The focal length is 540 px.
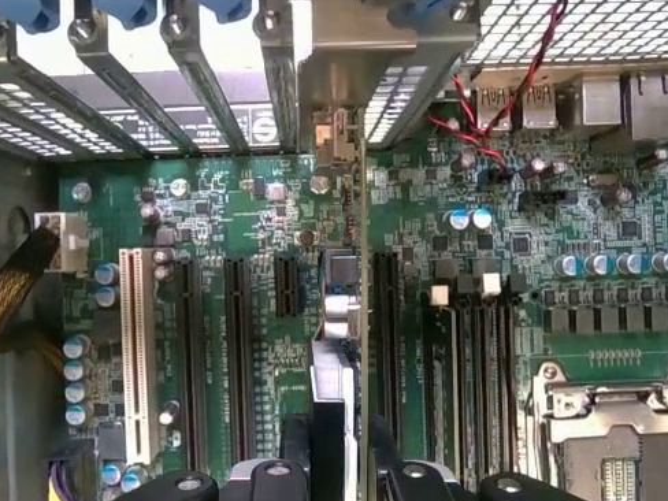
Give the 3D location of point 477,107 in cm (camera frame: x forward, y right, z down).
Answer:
(21.2, 5.4, -5.5)

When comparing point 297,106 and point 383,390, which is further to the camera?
point 383,390

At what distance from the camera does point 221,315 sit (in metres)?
0.219

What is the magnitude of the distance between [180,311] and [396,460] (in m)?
0.120

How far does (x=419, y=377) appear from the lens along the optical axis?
225mm

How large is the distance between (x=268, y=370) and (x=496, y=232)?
110 mm

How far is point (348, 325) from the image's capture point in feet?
0.514

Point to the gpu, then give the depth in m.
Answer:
(333, 370), 0.147 m

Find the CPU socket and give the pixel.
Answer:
[618, 457]

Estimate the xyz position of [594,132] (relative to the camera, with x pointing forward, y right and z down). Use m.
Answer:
(0.215, 0.100, -0.045)

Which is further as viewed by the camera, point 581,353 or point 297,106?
point 581,353

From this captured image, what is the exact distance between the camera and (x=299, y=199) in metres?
0.223

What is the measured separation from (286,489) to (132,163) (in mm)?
160

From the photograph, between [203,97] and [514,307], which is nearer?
[203,97]

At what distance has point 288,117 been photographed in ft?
0.580

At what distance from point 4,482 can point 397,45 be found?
0.193 metres

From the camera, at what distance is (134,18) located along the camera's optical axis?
109 millimetres

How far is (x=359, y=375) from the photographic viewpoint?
0.150 m

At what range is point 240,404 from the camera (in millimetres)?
213
